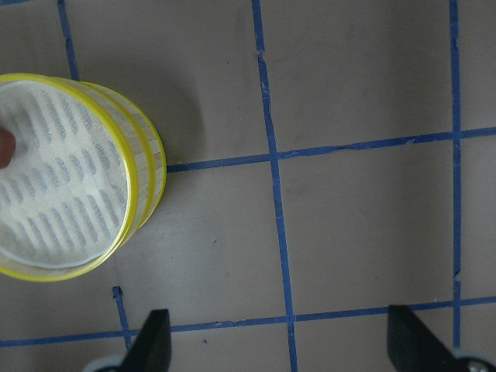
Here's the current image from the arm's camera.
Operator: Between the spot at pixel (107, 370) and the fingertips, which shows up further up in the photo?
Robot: the fingertips
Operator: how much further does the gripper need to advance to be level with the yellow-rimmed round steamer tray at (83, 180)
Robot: about 25.0 cm
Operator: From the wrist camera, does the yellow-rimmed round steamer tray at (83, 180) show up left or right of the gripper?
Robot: left
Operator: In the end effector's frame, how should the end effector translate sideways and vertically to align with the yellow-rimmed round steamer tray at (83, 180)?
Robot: left: 20.0 cm / up: 3.7 cm
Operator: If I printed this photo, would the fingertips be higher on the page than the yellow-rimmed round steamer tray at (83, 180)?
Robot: no
